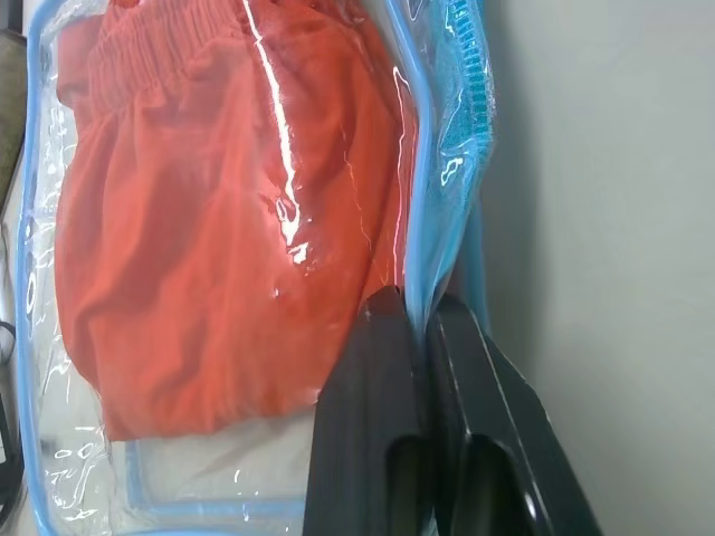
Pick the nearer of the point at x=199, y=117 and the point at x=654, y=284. the point at x=654, y=284
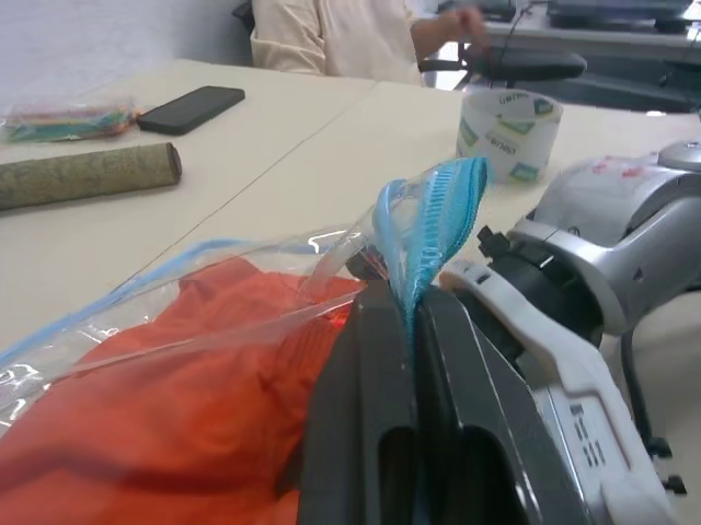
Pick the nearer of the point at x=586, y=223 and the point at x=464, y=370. the point at x=464, y=370
